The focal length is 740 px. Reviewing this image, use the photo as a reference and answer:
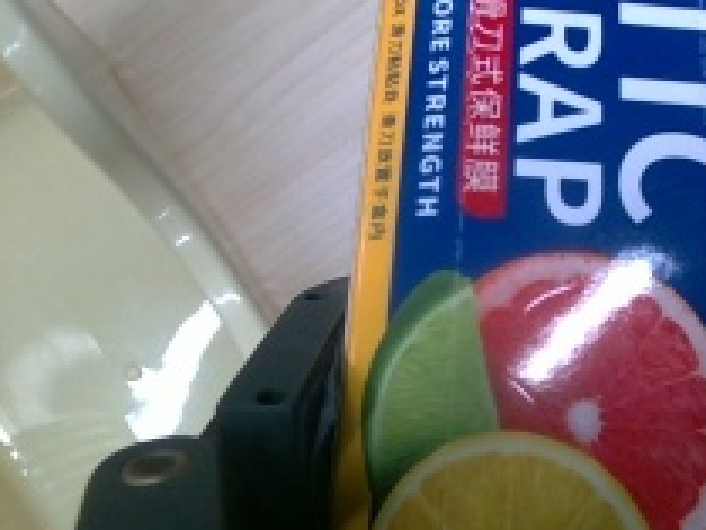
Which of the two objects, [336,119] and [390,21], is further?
[336,119]

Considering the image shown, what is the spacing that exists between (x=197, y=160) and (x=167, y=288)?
0.206ft

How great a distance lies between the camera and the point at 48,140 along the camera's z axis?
1.220 ft

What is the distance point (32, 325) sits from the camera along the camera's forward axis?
1.194ft

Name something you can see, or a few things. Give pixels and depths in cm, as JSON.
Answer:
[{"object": "box", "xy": [582, 295], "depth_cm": 8.1}]

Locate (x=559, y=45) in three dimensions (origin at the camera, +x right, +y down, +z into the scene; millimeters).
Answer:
(27, -28, 92)

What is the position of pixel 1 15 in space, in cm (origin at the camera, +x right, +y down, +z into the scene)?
(-7.3, -5.3, 17.3)

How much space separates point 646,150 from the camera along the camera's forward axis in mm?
86

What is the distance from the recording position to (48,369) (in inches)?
14.23

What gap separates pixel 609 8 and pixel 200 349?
0.292 meters

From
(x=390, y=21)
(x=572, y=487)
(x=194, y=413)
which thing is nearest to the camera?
(x=572, y=487)

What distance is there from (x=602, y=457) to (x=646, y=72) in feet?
0.161

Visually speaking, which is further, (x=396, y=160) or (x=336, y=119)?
(x=336, y=119)

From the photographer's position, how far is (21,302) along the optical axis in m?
0.365

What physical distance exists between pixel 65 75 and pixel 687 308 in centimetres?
15.1

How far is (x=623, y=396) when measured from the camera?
0.254ft

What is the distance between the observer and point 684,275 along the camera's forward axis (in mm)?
81

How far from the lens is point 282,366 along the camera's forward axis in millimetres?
82
